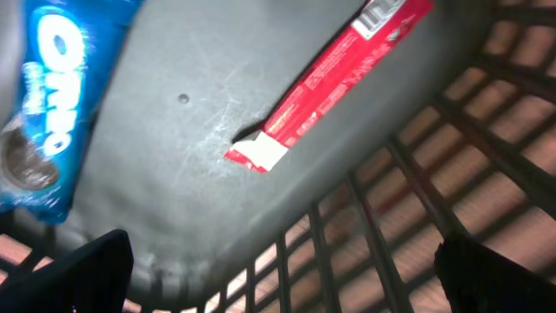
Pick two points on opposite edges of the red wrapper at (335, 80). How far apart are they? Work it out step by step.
Physical span ≈ 2.8 cm
Edge pixels: (314, 61), (347, 92)
Span in pixels = √((347 − 314)² + (92 − 61)²) = 45 px
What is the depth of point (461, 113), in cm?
16.8
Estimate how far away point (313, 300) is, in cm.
17.9
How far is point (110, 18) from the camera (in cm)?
17.5
